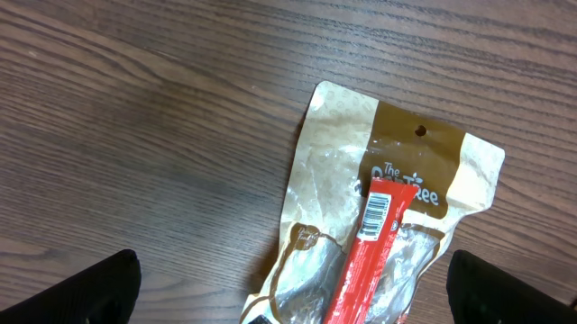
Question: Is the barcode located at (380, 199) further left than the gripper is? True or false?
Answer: False

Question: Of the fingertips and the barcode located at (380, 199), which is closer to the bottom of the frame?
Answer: The fingertips

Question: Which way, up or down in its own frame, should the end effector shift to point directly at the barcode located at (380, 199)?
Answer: down

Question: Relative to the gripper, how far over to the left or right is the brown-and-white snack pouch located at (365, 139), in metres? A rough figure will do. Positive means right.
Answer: 0.05

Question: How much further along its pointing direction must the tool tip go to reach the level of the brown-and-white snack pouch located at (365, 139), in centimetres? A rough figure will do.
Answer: 11

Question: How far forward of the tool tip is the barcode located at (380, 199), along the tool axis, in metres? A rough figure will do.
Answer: 0.09

